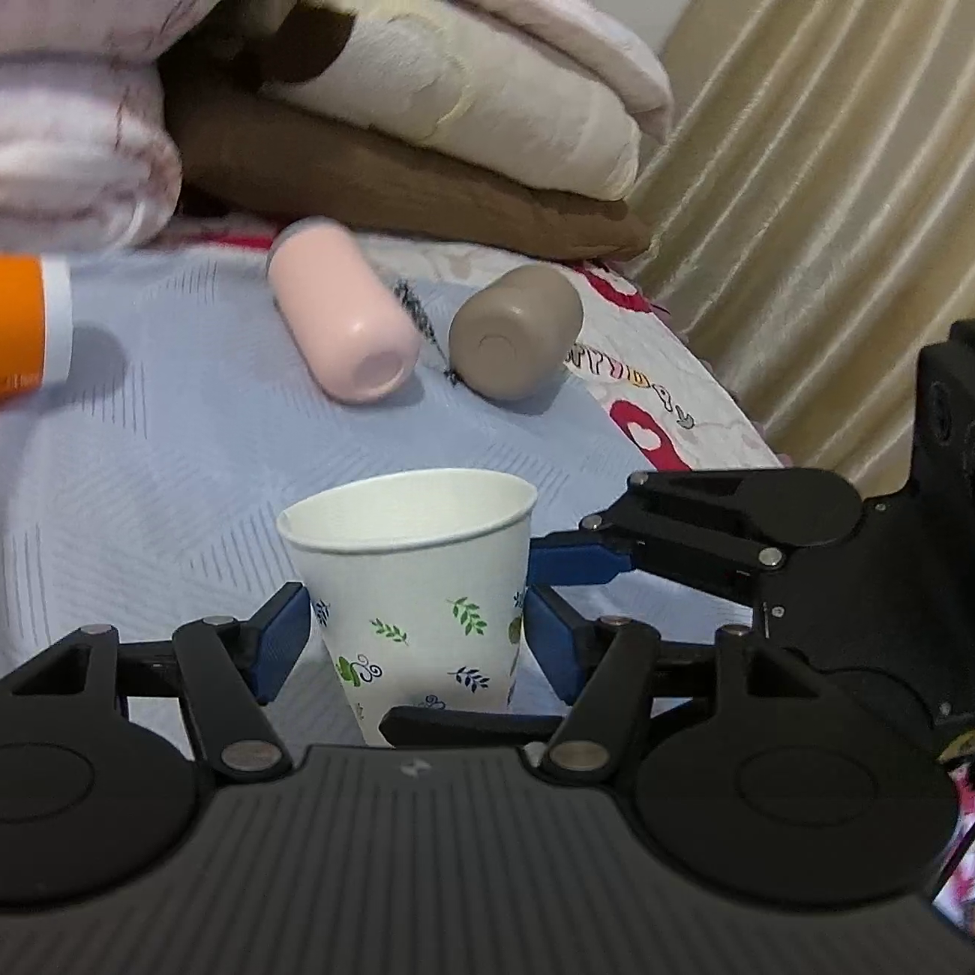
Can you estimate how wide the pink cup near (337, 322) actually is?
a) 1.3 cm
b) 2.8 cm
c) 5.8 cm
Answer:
c) 5.8 cm
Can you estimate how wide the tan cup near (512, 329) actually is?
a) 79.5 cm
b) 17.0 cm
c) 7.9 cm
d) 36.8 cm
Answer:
c) 7.9 cm
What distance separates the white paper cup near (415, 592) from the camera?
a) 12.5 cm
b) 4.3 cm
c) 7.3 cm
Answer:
a) 12.5 cm
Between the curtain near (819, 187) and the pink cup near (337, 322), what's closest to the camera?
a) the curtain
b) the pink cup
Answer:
b) the pink cup
